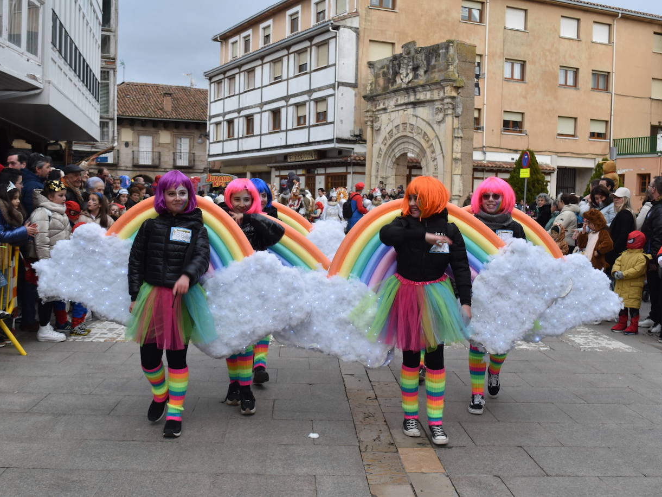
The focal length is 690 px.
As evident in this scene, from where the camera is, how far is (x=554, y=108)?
4026 cm

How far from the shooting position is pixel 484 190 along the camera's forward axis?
579cm

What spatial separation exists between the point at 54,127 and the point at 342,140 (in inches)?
784

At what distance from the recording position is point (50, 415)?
5.29m

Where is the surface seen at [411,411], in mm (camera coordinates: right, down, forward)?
(604, 1223, 5177)

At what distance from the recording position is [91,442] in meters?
4.75

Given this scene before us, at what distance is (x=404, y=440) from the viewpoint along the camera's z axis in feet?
16.6

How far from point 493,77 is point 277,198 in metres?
21.7

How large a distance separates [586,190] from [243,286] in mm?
24587

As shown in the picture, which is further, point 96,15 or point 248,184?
point 96,15

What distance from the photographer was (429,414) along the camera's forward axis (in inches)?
201

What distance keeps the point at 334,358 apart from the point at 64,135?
17193 millimetres

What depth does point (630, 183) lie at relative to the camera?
37901mm

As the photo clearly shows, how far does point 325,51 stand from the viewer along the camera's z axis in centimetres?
3756

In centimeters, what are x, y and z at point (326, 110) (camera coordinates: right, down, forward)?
(-24, -760, 3778)

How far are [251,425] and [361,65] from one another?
3333 cm

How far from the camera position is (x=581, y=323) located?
564 cm

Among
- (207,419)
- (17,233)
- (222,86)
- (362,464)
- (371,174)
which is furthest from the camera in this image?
(222,86)

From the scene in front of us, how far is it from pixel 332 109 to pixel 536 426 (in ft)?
107

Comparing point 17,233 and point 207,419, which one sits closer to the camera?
point 207,419

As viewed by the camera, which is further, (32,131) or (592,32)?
(592,32)

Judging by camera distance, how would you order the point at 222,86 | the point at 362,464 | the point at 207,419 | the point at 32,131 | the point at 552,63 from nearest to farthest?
the point at 362,464 → the point at 207,419 → the point at 32,131 → the point at 552,63 → the point at 222,86

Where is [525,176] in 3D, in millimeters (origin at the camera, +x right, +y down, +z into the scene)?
(4966, -1848, 17590)
